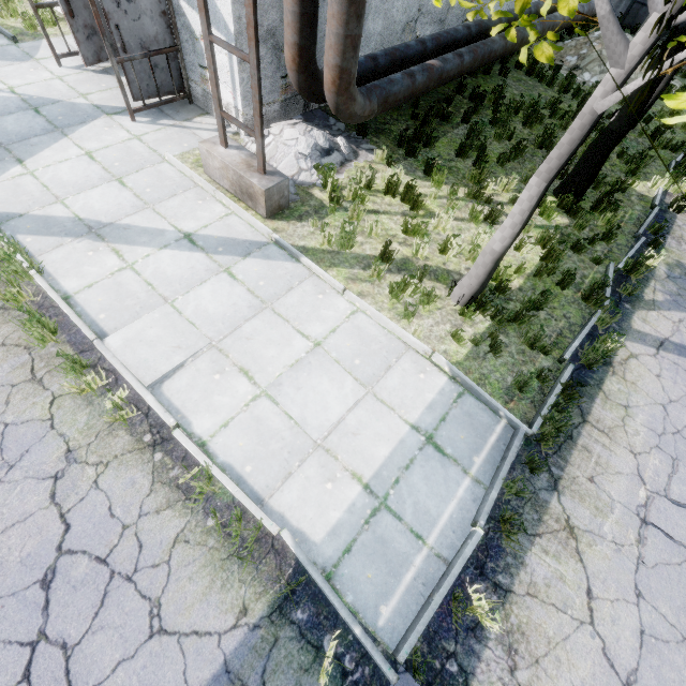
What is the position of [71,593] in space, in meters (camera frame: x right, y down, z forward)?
(-2.53, 2.33, 3.20)

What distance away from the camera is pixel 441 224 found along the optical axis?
669 centimetres

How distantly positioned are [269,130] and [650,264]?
8305 millimetres

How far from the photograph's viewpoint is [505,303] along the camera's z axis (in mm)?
5938

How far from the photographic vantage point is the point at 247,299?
5246mm

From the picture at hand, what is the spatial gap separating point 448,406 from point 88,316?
202 inches

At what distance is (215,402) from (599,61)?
17446mm

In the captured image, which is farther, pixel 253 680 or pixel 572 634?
pixel 572 634

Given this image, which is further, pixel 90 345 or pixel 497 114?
pixel 497 114

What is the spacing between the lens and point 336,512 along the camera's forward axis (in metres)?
3.86

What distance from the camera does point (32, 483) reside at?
361 centimetres

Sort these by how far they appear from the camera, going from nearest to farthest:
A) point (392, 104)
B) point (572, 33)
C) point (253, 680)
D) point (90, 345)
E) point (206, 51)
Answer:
point (253, 680) < point (90, 345) < point (206, 51) < point (392, 104) < point (572, 33)

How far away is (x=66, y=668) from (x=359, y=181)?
787 centimetres

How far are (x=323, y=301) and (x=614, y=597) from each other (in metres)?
5.06

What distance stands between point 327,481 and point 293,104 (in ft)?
27.3

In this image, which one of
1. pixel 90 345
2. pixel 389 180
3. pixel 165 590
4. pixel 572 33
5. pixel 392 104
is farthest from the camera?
pixel 572 33

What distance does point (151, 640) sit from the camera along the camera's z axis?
10.2 feet

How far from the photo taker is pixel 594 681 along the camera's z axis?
3.38m

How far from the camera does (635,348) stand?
19.0 ft

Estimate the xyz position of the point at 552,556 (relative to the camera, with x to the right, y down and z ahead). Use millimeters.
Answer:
(2395, 2444, 3920)

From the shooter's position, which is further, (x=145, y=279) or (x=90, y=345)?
(x=145, y=279)

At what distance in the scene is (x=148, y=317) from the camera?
480cm

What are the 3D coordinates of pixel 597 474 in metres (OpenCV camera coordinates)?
(3.35, 1.73, 4.52)
